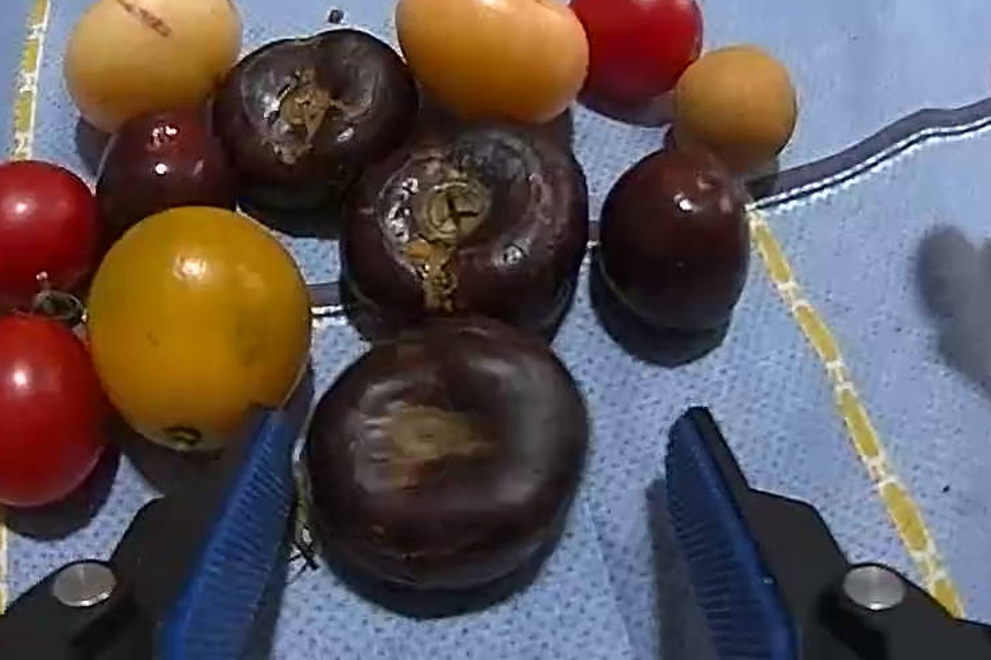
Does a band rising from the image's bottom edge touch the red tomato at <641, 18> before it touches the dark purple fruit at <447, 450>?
No.
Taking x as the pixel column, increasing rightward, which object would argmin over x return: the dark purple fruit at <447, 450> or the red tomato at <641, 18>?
The dark purple fruit.
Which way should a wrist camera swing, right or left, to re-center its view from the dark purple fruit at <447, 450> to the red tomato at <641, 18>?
Right.
